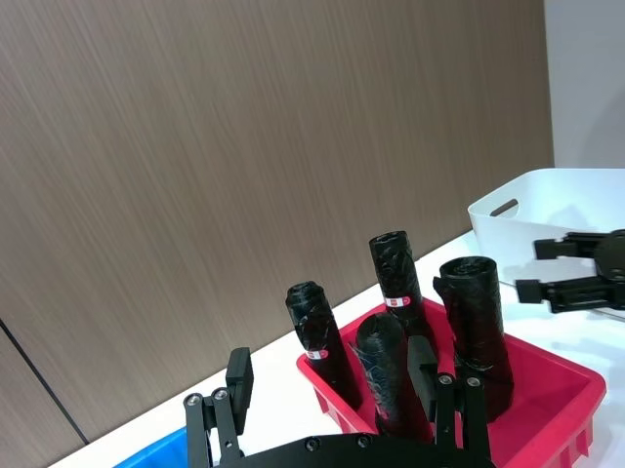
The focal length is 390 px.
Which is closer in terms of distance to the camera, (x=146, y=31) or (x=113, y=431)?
(x=146, y=31)

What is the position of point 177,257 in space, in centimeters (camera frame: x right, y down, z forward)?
(-18.8, 4.1, 52.6)

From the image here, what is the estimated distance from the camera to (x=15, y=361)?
0.461 metres

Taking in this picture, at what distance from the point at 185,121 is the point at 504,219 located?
0.441m

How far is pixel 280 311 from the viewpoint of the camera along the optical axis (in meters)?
0.615

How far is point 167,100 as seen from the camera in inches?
19.11

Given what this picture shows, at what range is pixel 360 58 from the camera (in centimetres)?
59.4

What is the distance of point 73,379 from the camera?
494mm

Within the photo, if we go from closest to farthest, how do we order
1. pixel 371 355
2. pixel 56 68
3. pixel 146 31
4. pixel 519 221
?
pixel 371 355
pixel 56 68
pixel 146 31
pixel 519 221

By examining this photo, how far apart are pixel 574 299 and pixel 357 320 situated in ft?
0.823

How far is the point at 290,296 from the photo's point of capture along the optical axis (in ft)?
1.290

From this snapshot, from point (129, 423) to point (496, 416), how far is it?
1.552 feet

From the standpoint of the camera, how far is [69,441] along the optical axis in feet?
1.656

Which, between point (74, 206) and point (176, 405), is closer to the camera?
point (74, 206)

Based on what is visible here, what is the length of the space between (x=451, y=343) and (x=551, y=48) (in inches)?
26.17

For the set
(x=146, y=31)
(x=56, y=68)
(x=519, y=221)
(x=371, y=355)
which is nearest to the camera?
(x=371, y=355)

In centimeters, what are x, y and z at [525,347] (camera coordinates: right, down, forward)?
(19.9, 11.2, 35.9)

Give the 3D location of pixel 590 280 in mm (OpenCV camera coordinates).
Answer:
(200, 38, 277)

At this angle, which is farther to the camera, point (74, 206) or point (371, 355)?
point (74, 206)

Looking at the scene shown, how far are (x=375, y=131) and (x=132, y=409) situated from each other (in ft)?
1.817

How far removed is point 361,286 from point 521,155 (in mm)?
453

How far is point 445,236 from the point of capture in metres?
0.749

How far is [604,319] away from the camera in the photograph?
0.452m
